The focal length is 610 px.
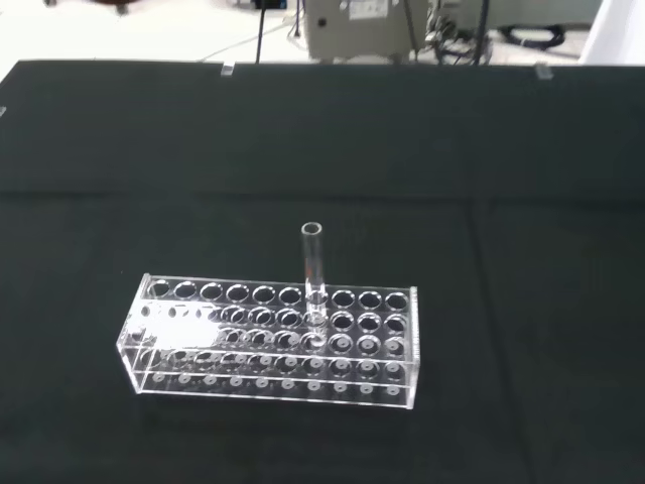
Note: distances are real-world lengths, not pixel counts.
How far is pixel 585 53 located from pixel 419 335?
128.2 cm

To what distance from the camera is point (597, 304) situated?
2.092ft

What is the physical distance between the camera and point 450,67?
99.7cm

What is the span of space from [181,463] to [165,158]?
438 mm

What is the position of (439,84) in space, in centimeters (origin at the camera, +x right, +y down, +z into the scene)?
(17.8, -24.7, 95.9)

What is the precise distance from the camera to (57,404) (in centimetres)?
55.7

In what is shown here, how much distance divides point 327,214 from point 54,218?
32.4 cm

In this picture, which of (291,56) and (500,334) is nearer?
(500,334)

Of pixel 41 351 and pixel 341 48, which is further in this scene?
pixel 341 48

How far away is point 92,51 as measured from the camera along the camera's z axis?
8.582ft

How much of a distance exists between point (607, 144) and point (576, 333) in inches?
13.61

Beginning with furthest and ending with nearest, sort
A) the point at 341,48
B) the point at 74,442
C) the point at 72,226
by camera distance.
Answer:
the point at 341,48
the point at 72,226
the point at 74,442

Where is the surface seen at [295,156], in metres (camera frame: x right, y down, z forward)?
(-0.039, -0.116, 0.826)

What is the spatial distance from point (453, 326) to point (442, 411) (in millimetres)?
99

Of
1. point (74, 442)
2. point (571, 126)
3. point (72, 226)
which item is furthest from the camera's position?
point (571, 126)

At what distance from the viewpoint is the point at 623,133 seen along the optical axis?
85.9cm

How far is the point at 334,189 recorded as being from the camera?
777 millimetres

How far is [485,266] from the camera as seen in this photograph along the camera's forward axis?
67.7cm

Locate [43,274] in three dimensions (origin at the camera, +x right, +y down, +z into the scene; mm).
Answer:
(-304, 34, 672)

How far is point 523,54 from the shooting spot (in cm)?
247.4

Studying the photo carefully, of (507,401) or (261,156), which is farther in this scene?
(261,156)

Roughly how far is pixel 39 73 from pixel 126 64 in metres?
0.13

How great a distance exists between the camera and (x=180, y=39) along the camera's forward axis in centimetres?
267.9
